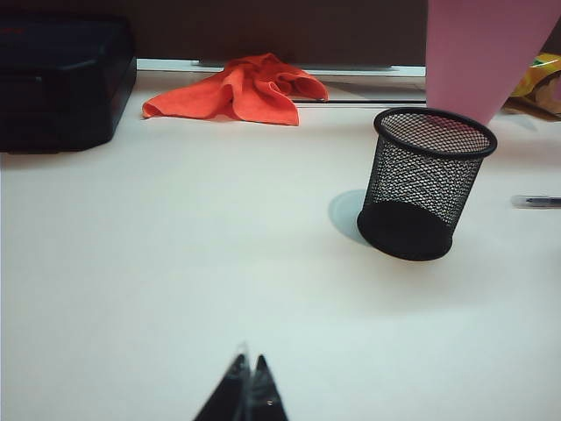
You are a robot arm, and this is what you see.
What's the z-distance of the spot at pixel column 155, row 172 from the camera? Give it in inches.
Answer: about 16.2 in
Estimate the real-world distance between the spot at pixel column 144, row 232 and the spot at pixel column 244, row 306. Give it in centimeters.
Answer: about 11.7 cm
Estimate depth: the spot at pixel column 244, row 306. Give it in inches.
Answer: about 10.8 in
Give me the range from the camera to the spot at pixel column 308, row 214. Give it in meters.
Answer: about 0.369 m
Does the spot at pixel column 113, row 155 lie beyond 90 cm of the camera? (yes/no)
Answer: no
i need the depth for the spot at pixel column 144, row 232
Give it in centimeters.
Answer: about 33.1 cm
